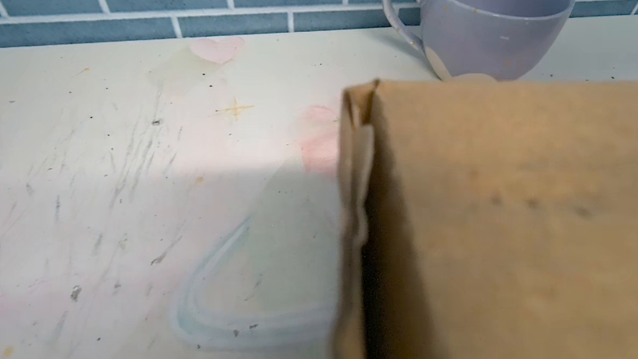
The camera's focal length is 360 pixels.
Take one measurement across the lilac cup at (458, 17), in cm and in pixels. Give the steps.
Actual size ≈ 14.6 cm
Edges: (386, 17), (567, 17)
Apparent size = 567 − 386 = 181 px
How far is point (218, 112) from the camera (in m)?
0.30
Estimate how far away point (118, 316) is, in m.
0.19
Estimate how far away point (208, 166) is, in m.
0.26
